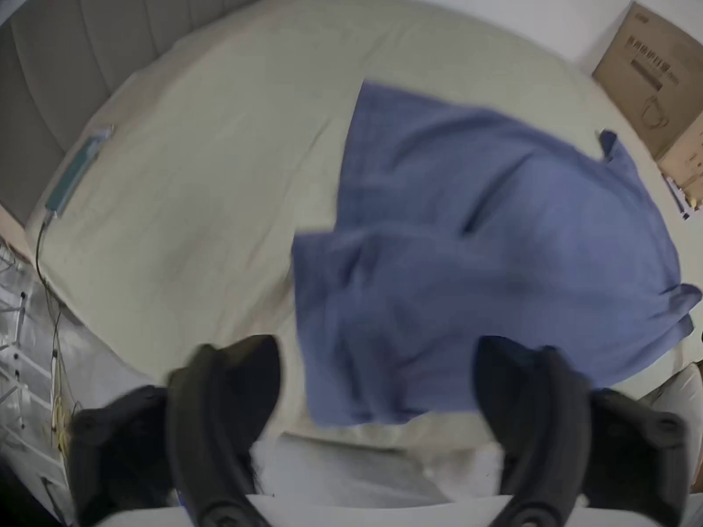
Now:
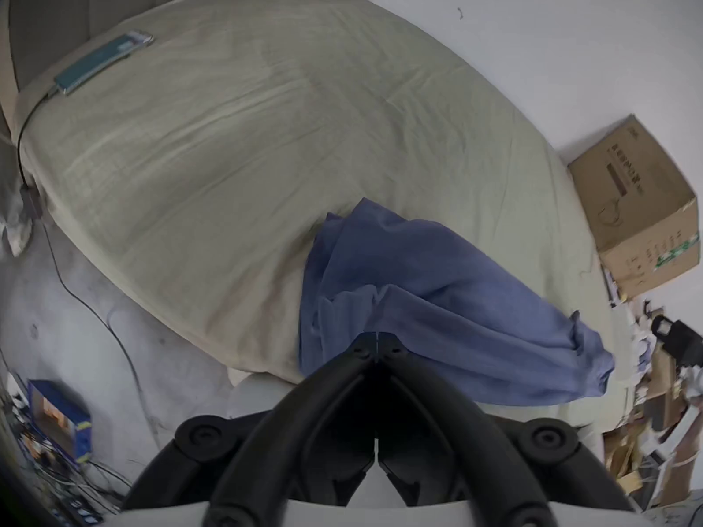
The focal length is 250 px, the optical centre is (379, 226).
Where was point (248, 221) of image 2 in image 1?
[231, 277]
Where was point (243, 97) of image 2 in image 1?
[203, 144]
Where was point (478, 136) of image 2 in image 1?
[482, 75]
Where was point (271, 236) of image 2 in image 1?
[257, 286]
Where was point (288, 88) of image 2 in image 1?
[246, 113]
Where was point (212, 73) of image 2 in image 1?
[171, 135]
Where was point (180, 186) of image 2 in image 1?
[165, 263]
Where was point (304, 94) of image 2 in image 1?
[264, 111]
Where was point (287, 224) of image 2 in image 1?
[271, 266]
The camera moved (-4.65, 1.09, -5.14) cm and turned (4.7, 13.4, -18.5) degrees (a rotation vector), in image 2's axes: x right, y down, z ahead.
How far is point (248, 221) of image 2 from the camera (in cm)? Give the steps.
Same point in image 1: (231, 277)
Lens distortion: too large to triangulate
Depth by eye: about 17.9 cm
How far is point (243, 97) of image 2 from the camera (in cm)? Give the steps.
Same point in image 1: (203, 144)
Lens distortion: too large to triangulate
Depth by eye: about 23.2 cm
